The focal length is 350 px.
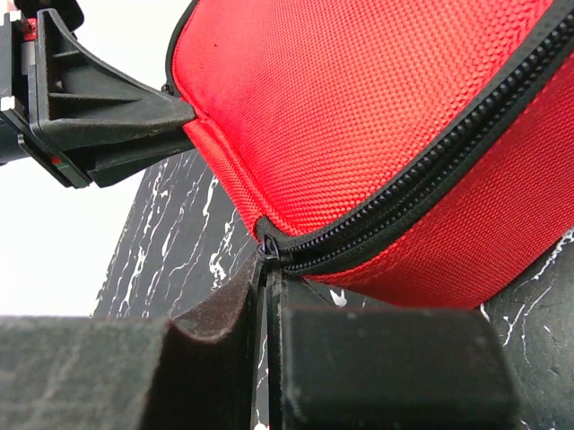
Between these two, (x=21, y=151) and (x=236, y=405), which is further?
(x=21, y=151)

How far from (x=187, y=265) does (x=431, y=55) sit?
273mm

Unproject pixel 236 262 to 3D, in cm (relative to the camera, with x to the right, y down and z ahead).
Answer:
(-4.0, 3.4, 27.3)

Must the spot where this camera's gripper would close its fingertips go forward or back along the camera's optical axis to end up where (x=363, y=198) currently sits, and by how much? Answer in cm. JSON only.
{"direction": "back", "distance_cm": 4.0}

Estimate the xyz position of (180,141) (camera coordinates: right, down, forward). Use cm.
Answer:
(-7.0, -5.0, 23.1)

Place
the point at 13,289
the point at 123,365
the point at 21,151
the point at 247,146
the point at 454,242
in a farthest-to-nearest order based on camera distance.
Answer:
the point at 13,289, the point at 21,151, the point at 247,146, the point at 454,242, the point at 123,365

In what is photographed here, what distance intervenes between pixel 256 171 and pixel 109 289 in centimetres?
37.1

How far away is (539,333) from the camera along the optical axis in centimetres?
12.8

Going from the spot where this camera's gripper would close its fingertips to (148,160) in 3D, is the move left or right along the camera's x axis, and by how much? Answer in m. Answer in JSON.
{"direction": "left", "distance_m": 0.085}

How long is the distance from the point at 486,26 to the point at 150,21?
0.556 metres

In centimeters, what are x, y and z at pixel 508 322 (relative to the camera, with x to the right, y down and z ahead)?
(8.6, 4.1, 13.6)

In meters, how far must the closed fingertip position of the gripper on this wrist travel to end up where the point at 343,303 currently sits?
0.065

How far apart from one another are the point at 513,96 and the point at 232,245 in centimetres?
22.5

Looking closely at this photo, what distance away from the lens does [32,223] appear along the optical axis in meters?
0.440

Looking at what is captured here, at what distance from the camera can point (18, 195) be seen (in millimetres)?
429

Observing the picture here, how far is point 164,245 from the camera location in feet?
1.219

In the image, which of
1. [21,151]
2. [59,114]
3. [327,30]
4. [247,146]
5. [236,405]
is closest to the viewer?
[236,405]

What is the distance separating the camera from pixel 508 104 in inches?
3.59

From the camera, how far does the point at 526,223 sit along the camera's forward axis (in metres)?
0.122

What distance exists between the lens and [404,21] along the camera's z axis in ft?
0.374

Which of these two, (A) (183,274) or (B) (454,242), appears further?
(A) (183,274)

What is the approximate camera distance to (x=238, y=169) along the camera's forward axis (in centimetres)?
15.8

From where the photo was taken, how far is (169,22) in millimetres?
544

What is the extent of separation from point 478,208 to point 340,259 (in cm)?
4.6

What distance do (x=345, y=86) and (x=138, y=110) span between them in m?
0.143

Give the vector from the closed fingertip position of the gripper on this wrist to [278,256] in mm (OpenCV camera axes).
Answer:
(5, -3, -26)

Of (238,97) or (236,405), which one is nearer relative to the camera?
(236,405)
